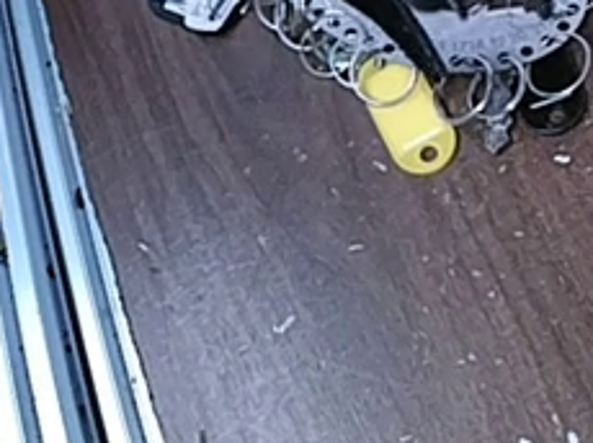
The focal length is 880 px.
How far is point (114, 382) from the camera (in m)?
0.29
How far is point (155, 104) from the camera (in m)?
0.34
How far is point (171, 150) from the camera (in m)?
0.33
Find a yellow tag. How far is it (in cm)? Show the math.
Position in the image: (421, 142)
Endpoints: (380, 131), (433, 100)
Apparent size = √((433 - 380)² + (131 - 100)²) = 61 px
Physical size ≈ 2.1 cm
Distance = focal length · physical size / apparent size = 880 · 2.1 / 61 = 30.3 cm
